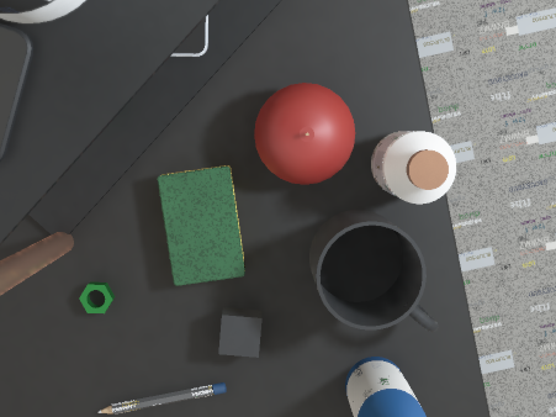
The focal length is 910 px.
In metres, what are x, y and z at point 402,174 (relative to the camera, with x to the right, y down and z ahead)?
(0.096, -0.026, 0.704)

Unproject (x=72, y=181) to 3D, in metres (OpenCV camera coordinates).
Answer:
(-0.180, -0.023, 0.796)

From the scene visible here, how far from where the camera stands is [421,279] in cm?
71.6

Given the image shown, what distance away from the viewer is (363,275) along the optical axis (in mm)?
812

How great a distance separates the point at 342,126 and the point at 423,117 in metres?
0.10

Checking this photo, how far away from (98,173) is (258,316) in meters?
0.19

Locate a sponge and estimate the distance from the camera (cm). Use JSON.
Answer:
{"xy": [201, 225], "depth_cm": 78.1}

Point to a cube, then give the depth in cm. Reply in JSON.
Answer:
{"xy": [241, 332], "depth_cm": 78.3}

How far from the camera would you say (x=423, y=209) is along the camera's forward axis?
811mm

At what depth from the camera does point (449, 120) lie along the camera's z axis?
1.42 metres

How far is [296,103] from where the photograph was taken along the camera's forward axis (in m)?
0.73

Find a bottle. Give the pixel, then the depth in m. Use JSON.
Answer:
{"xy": [414, 165], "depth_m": 0.684}

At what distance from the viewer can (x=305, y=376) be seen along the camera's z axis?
82.3 cm

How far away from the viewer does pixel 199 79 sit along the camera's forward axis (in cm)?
79.1

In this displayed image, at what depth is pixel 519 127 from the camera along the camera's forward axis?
4.663ft

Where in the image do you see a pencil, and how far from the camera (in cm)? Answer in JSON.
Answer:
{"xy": [165, 399], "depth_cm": 81.3}
